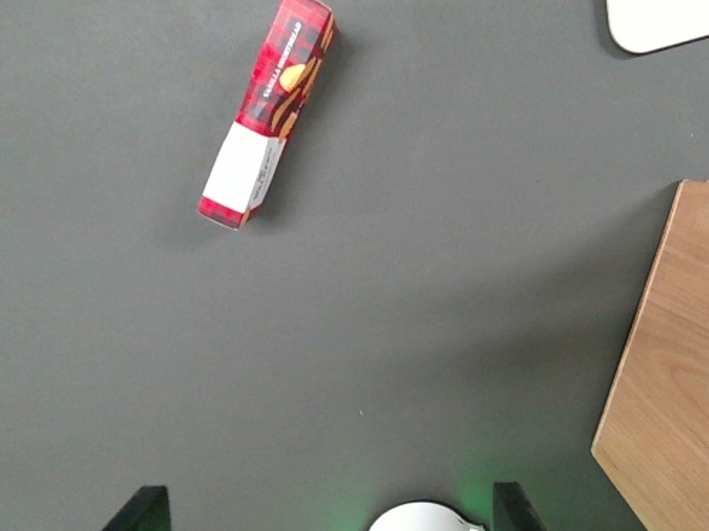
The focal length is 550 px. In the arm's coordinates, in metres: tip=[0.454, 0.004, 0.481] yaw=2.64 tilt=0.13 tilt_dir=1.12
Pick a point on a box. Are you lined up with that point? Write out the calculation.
Box: pixel (302, 32)
Where the gripper would land: (351, 233)
Error right in the image ≈ -0.036 m
Error up in the image ≈ 0.188 m
Image right, in the arm's axes = (cos(yaw), sin(yaw)) = (cos(2.64), sin(2.64)) = (-0.877, 0.481)
Image up, in the arm's axes = (-sin(yaw), cos(yaw)) = (-0.481, -0.877)
Move = error right * image right + error up * image up = -0.036 * (-0.877, 0.481) + 0.188 * (-0.481, -0.877) = (-0.059, -0.182) m
Target = tip + move = (0.454, 0.004) + (-0.059, -0.182) = (0.395, -0.178) m
Length of the move = sqrt((-0.059)^2 + (-0.182)^2) = 0.191 m
Lined up (within 0.02 m)? 0.191 >= 0.02, so no
